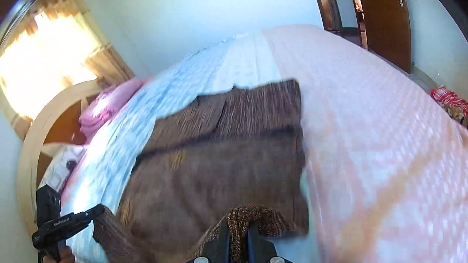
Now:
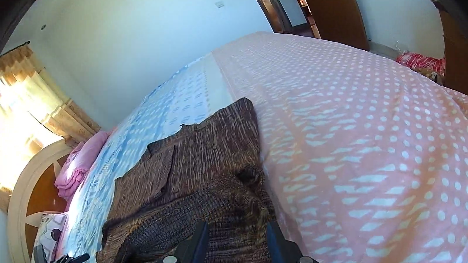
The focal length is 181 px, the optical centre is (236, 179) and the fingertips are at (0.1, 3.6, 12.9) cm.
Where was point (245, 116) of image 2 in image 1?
[292, 92]
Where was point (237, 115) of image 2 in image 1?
[286, 90]
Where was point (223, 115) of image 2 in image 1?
[274, 87]
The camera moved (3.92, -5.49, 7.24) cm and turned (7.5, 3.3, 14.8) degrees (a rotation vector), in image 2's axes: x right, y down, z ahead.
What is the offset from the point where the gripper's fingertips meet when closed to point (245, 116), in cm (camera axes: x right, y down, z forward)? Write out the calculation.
In image 1: (292, 92)
Lens distortion: too large to triangulate
Depth by eye ≈ 29.4 cm
Right of the camera ≈ 1.6 cm
Down from the camera ≈ -10.8 cm
Offset = (right, down, depth) − fingertips = (1.6, -10.8, 29.4) − (0.1, 3.6, 12.9) = (1.5, -14.4, 16.5) cm
Between the fingers? no
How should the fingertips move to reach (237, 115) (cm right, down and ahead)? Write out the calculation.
In image 1: (286, 90)
Lens distortion: too large to triangulate
Depth by eye ≈ 30.7 cm
Right of the camera ≈ 0.2 cm
Down from the camera ≈ -11.4 cm
Offset = (right, down, depth) − fingertips = (0.2, -11.4, 30.7) − (0.1, 3.6, 12.9) = (0.1, -15.0, 17.8) cm
Between the fingers? no
